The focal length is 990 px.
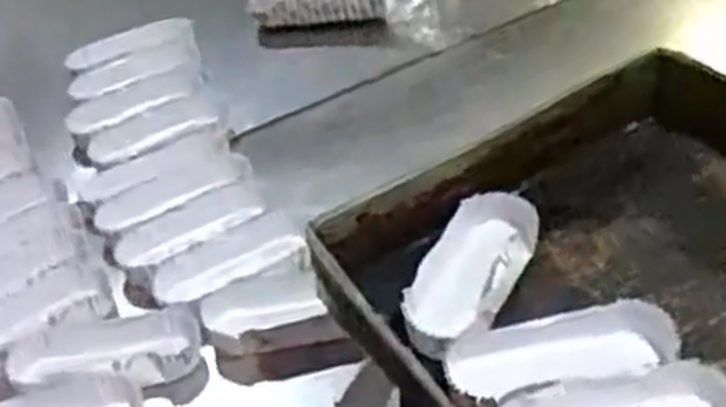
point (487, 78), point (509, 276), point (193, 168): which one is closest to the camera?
point (509, 276)

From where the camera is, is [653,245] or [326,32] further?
[326,32]

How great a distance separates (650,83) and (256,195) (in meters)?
0.36

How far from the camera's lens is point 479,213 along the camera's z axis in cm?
72.9

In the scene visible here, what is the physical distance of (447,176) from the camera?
0.72 metres

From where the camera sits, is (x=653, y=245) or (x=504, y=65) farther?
(x=504, y=65)

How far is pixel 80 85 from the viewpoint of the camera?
1122 millimetres

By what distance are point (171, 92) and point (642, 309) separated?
2.073 feet

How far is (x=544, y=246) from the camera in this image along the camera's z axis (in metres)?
0.73

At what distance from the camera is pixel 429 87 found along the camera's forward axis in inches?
43.49

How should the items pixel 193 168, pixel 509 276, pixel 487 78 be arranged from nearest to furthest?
pixel 509 276 → pixel 193 168 → pixel 487 78

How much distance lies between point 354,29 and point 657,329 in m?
0.65

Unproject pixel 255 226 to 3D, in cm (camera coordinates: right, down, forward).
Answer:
(-9.6, 2.1, 87.7)

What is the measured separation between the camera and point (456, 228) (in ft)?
2.35

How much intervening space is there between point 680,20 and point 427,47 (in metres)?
0.29

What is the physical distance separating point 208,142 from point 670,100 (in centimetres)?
44.6

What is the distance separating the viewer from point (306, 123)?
3.534ft

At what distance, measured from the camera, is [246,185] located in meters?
0.92

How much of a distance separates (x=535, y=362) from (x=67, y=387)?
0.35 meters

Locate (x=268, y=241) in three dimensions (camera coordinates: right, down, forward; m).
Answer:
(-0.083, 0.033, 0.859)

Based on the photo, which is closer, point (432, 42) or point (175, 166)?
point (175, 166)

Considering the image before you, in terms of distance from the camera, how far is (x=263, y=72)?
118.4 cm

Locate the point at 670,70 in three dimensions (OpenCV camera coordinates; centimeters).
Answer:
(24.0, -10.4, 77.7)
